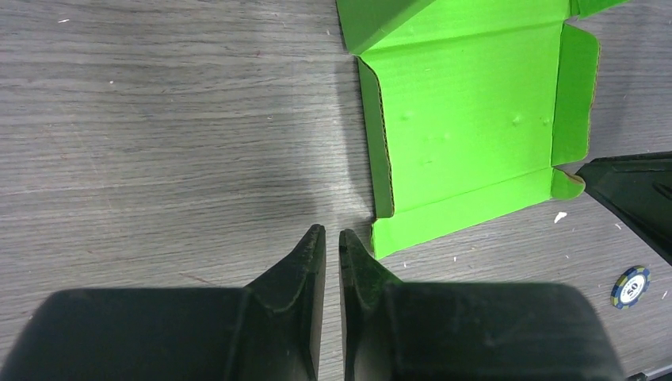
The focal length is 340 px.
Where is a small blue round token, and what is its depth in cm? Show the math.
Location: (631, 286)
Edge pixels: (615, 306), (645, 267)
Size in the image = √((645 - 615)² + (306 - 267)²) = 49 px
True size ≈ 3.9 cm
Distance = focal length · true size / size in the image = 340 · 3.9 / 49 = 27.1 cm
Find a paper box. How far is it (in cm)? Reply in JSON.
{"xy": [479, 67], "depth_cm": 16.7}
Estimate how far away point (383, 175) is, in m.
0.167
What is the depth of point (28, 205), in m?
0.127
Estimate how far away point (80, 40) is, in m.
0.116
